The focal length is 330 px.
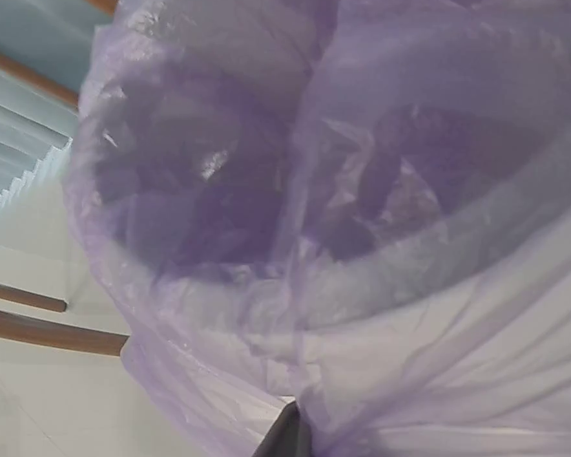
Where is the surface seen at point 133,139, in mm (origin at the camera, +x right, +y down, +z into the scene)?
(-79, -45, 164)

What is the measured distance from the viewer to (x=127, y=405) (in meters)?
0.49

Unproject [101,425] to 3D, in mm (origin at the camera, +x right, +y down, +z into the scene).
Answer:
(-335, 344, 507)

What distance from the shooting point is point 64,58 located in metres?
0.58

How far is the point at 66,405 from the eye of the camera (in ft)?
1.90

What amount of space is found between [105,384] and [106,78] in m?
0.56

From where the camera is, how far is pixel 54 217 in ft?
2.71

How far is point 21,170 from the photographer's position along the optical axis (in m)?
1.04

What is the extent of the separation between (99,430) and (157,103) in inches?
23.75

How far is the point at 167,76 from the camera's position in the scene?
0.559 ft

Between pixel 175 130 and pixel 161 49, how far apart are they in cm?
4.6

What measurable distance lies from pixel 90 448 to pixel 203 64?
66.8cm

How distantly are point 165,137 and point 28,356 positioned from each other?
36.15 inches

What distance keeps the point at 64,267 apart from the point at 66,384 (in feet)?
0.90

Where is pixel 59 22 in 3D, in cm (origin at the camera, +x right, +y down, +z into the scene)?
(-42.5, -37.3, 49.7)

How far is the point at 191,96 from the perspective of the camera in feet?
0.58

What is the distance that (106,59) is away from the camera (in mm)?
165

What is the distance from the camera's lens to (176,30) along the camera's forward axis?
0.17 m
